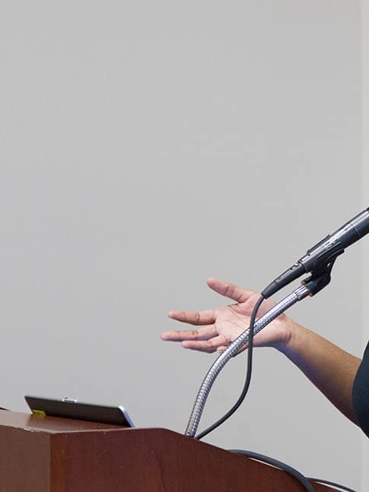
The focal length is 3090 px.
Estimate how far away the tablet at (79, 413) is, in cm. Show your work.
Edges: (26, 402), (129, 417)
Real size ≈ 12.9 cm
Size in the image = √((129 - 26)² + (417 - 402)²) = 104 px
Depth = focal length × real size / size in the image = 3090 × 12.9 / 104 = 383.3 cm
